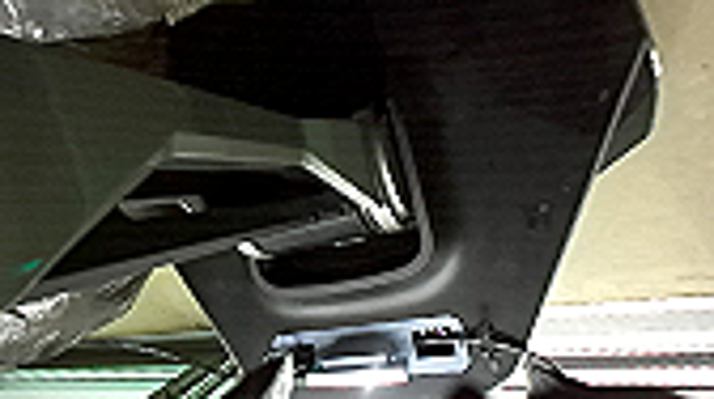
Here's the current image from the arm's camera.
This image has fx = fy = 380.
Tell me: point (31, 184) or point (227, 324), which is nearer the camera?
Point (31, 184)
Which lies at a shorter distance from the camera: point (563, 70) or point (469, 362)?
Point (563, 70)
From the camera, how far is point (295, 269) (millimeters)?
Approx. 464 mm
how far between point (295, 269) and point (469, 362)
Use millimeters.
Approx. 219 mm
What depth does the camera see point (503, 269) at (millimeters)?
Approx. 384 mm
